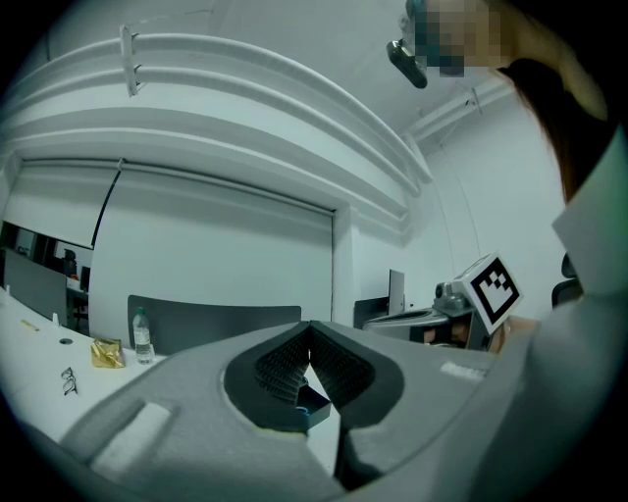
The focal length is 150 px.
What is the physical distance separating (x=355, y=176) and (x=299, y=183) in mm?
542

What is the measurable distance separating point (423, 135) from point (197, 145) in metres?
2.416

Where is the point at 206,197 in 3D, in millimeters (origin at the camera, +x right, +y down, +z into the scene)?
(-716, -353, 839)

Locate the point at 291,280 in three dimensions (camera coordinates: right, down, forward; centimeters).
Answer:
(-15.7, 22.9, 107.0)

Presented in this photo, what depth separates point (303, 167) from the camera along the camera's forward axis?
3.491ft

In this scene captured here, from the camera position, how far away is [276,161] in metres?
0.951

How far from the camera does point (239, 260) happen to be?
90.5cm

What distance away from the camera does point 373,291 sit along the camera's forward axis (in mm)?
1286

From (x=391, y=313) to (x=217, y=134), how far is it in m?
1.652

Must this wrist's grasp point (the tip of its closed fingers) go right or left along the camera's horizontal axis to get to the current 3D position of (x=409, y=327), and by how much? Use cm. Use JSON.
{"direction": "right", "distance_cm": 9.6}

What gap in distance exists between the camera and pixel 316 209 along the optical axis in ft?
4.188

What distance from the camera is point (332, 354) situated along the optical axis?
0.079m

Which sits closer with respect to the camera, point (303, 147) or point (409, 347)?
point (409, 347)

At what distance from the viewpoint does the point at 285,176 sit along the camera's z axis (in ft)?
3.098

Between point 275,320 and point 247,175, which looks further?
point 247,175

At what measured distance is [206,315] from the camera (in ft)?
1.720

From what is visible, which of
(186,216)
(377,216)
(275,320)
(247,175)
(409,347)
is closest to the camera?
(409,347)

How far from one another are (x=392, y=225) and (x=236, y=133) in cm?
180.4

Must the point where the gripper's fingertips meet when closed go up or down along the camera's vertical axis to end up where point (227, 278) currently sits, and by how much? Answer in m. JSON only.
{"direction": "down", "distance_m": 0.129}

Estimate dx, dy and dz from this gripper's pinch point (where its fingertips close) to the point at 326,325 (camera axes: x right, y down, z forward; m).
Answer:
(0.001, 0.001, -0.010)

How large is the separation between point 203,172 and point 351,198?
1195mm

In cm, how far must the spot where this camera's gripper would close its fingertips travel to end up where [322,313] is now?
115.0

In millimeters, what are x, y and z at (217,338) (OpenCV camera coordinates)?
(-422, 393, 528)

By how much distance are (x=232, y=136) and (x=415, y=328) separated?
1.268m

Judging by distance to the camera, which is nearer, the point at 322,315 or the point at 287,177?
the point at 287,177

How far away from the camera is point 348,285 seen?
1112 millimetres

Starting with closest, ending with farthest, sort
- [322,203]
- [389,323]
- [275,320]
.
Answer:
[389,323] < [275,320] < [322,203]
